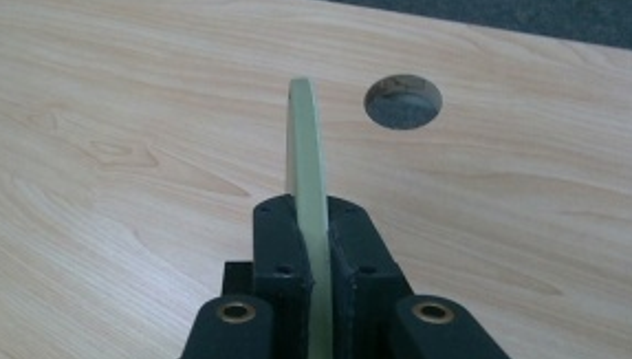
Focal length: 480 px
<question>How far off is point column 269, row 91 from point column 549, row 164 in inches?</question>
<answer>Estimated: 7.2 inches.</answer>
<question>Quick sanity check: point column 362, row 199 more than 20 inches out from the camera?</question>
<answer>Nope.</answer>
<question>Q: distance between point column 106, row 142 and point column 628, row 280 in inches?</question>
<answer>The distance is about 12.8 inches.</answer>
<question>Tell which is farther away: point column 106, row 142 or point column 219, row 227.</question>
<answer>Point column 106, row 142, by depth.</answer>
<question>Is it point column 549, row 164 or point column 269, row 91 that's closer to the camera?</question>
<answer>Point column 549, row 164, by the look of it.</answer>
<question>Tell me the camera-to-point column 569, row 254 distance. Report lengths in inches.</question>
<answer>Estimated at 10.2 inches.</answer>
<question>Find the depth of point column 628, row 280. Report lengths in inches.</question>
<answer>Its depth is about 9.8 inches.</answer>
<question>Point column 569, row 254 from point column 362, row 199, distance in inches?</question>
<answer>Around 4.3 inches, point to point.</answer>
